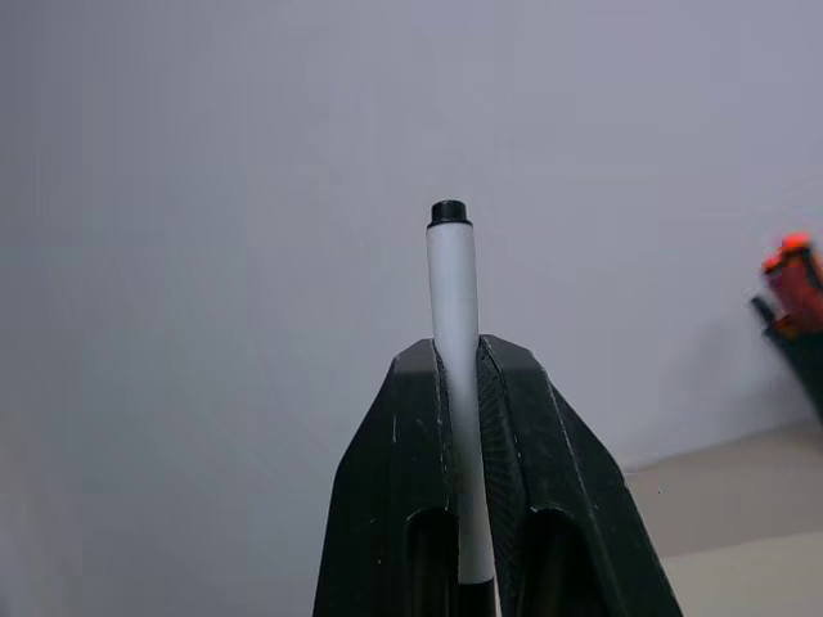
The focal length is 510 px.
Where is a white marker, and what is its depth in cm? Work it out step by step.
Pixel: (450, 234)
Edge pixels: (447, 201), (474, 584)
Size in the image = √((474 − 447)² + (584 − 201)²) = 384 px
Real size ≈ 7.1 cm
Distance = focal length × real size ÷ size in the image = 510 × 7.1 ÷ 384 = 9.4 cm
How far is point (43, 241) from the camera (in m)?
0.829
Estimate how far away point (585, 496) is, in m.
0.060
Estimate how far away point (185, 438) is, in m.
0.810
